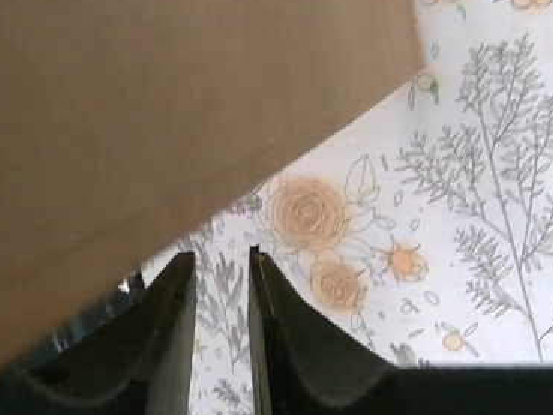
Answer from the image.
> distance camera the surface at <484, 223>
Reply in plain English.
Maybe 29.0 cm.
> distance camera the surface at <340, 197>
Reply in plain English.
Maybe 30.5 cm.
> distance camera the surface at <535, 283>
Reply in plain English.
Maybe 29.1 cm.
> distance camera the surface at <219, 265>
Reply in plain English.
Maybe 33.5 cm.
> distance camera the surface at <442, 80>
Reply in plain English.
Maybe 27.6 cm.
